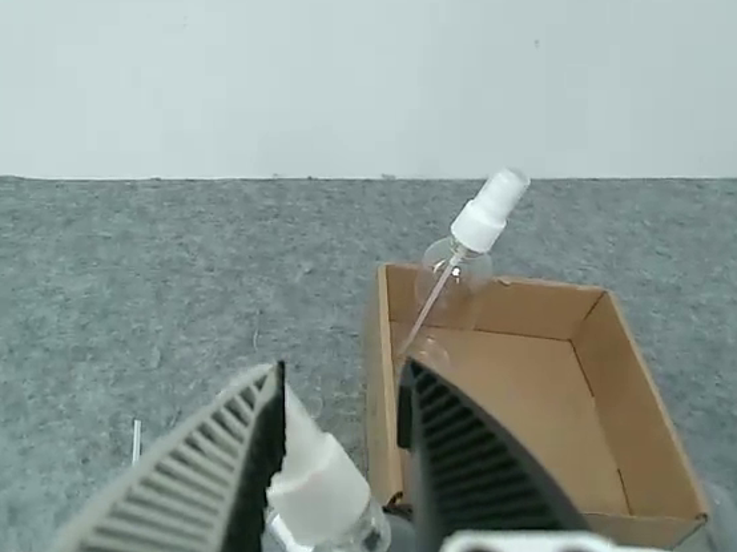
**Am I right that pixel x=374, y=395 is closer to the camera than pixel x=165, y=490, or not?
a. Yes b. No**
b.

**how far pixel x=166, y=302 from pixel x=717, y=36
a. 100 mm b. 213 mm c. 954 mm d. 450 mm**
d.

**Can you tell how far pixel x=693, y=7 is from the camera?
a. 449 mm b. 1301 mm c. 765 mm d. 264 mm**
a.

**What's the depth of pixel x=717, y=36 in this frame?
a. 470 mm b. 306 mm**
a.

